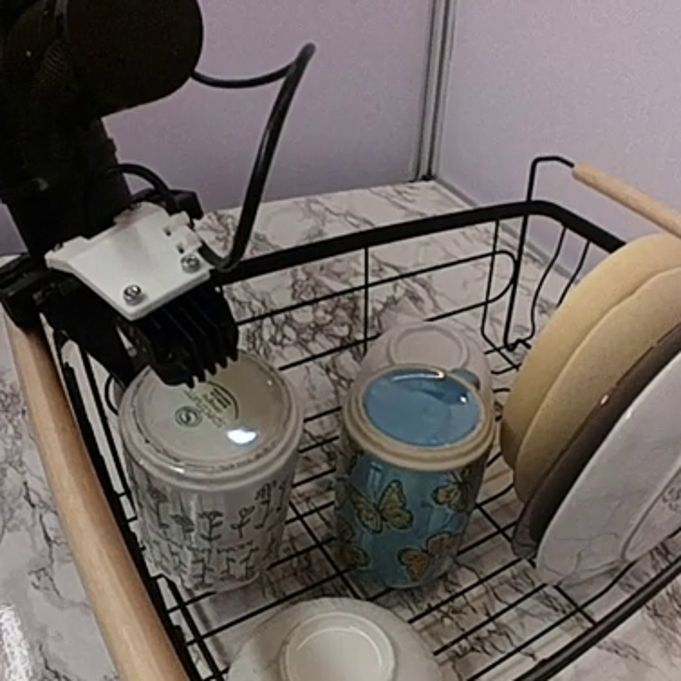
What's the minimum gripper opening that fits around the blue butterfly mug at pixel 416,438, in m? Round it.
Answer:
0.08 metres
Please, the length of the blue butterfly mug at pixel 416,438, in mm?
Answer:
134 millimetres
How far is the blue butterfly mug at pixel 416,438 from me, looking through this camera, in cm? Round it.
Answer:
31 centimetres
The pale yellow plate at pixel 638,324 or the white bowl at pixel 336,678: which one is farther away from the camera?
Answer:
The pale yellow plate
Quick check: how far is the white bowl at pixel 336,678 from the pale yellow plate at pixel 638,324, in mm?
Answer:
242 millimetres
